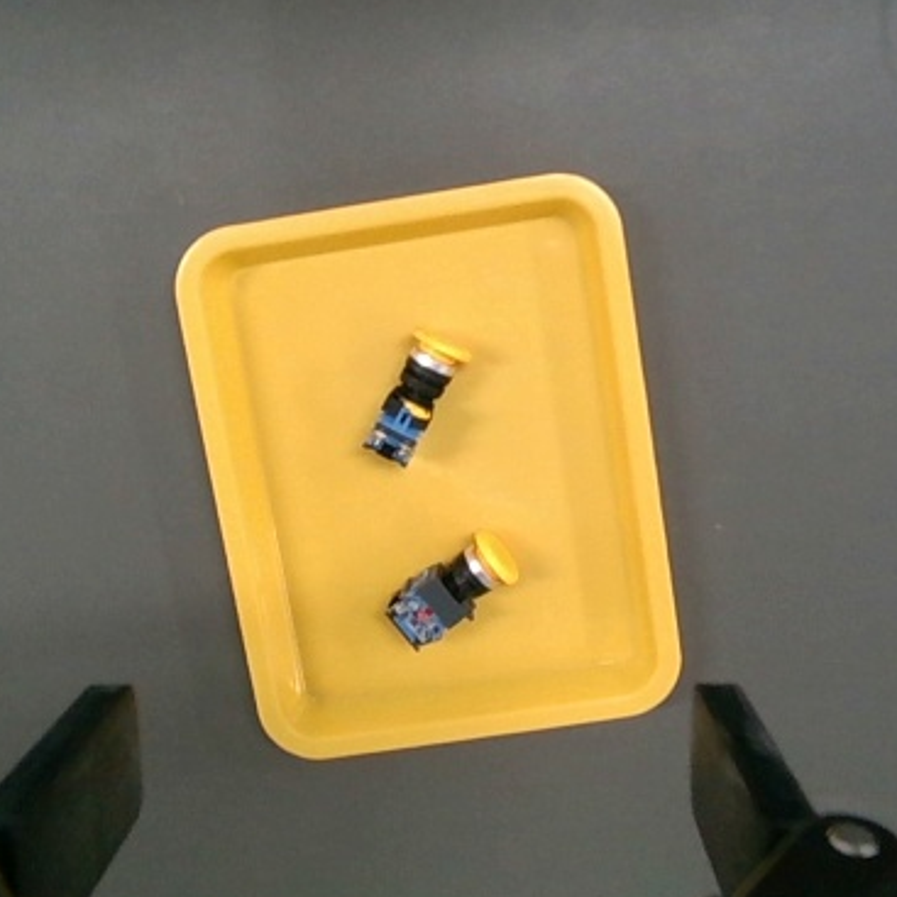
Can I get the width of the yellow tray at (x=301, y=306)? about 0.26 m
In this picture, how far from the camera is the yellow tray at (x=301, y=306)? about 0.59 m
